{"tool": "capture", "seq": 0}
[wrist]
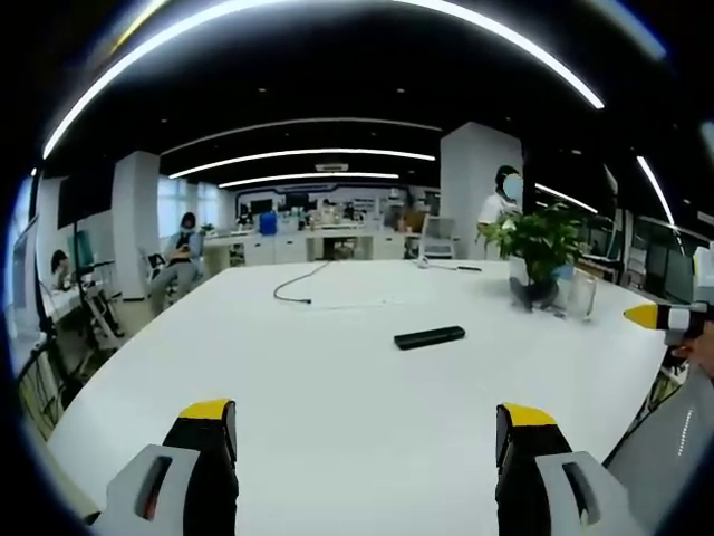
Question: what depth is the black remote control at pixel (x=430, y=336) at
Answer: It's about 440 mm away.

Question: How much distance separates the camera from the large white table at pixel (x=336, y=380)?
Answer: Looks like 335 mm.

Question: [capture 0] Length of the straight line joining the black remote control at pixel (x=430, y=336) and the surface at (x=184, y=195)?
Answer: They're about 4783 mm apart.

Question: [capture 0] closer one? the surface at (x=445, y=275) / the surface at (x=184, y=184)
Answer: The surface at (x=445, y=275) is closest.

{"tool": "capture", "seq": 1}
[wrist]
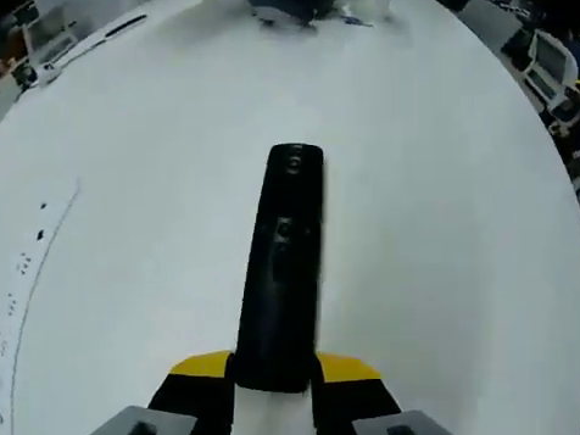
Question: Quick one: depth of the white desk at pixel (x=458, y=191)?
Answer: I'd say 184 mm.

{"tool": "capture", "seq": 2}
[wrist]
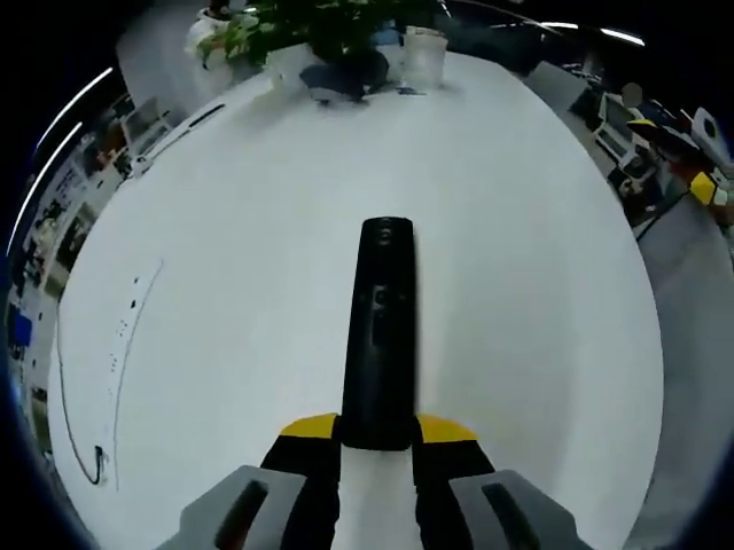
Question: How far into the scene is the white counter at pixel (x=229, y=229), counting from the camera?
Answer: 202 mm, roughly.

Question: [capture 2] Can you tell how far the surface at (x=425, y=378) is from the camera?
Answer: It's 144 mm away.

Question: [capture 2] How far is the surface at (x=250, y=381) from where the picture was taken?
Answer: About 143 mm from the camera.

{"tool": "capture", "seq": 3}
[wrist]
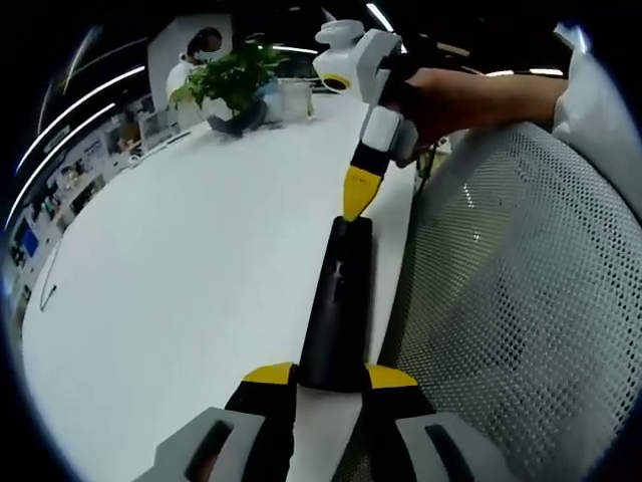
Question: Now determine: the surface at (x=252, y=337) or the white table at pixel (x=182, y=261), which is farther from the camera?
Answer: The white table at pixel (x=182, y=261) is more distant.

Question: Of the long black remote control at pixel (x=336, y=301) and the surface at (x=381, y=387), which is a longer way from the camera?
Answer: The long black remote control at pixel (x=336, y=301) is farther.

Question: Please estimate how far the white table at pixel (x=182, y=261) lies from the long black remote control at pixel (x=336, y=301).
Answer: About 175 mm apart.

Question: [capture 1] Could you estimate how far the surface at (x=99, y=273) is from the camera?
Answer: Looks like 145 mm.

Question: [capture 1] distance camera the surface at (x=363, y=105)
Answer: Somewhere near 228 mm.

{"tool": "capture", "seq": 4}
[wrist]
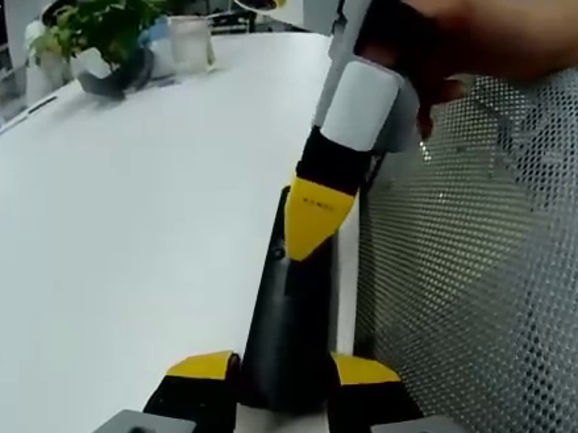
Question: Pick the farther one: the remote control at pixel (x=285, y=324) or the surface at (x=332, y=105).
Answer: The remote control at pixel (x=285, y=324) is more distant.

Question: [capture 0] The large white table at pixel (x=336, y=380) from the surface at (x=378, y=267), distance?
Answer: Around 746 mm, point to point.

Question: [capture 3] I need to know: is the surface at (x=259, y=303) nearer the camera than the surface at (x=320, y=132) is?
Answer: Yes.

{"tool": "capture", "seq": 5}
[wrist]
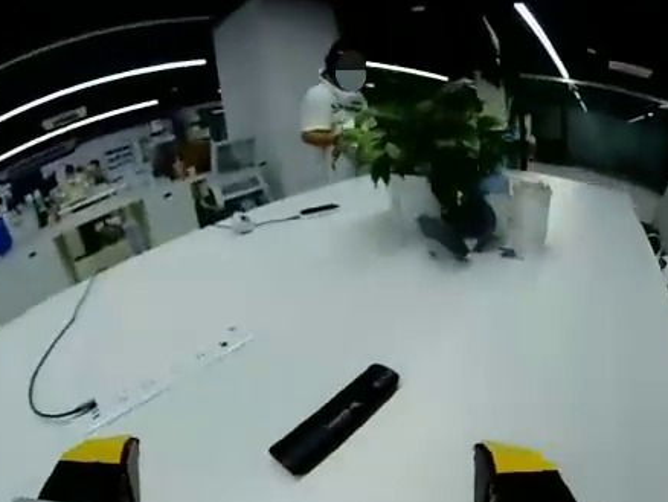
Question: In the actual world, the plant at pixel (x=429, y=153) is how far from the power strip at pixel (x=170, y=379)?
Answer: That's roughly 589 mm.

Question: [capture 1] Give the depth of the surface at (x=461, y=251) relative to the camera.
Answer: Somewhere near 159 mm.

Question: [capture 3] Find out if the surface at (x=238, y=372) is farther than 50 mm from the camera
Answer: Yes.

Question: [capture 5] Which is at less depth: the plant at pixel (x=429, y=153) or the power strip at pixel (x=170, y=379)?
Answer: The nearer one is the power strip.

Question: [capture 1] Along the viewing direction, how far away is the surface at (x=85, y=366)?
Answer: About 113 mm from the camera.

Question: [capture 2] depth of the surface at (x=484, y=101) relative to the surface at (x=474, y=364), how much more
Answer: The gap is 194 mm.

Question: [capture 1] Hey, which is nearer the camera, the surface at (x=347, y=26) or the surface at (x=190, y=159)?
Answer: Looks like the surface at (x=190, y=159).

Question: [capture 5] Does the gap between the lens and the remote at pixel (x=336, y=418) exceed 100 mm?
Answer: Yes.

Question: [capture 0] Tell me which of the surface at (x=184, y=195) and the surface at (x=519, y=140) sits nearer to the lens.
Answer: Looks like the surface at (x=519, y=140).

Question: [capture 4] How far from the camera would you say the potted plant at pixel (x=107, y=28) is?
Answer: Roughly 400 mm from the viewpoint.

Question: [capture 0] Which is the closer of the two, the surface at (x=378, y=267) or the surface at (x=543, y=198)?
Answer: The surface at (x=378, y=267) is nearer the lens.

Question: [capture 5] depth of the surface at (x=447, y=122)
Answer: It's roughly 574 mm from the lens.

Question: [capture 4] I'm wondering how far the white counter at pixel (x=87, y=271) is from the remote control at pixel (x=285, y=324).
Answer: They're about 149 mm apart.

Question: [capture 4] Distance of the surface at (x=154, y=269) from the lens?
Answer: Approximately 166 mm.

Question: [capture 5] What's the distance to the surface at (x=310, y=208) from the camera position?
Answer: Depth: 997 mm.

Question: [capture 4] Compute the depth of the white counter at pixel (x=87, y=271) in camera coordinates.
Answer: That's 160 mm.

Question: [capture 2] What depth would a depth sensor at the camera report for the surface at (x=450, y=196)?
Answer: That's 210 mm.

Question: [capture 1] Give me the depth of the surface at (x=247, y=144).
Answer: I'd estimate 199 mm.

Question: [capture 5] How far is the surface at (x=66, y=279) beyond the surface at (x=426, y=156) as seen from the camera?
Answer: About 1024 mm.

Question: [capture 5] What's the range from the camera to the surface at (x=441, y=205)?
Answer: It's 637 mm away.

